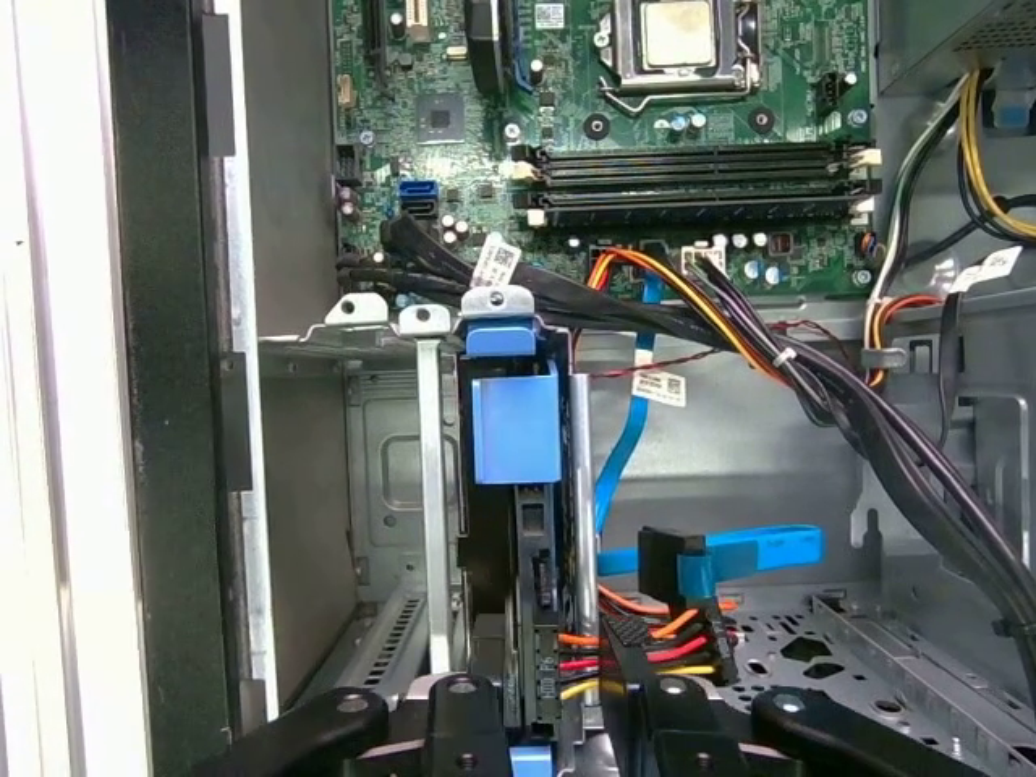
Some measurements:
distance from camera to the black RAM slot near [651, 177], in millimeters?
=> 286
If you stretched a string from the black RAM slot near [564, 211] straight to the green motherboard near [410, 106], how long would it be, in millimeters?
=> 92
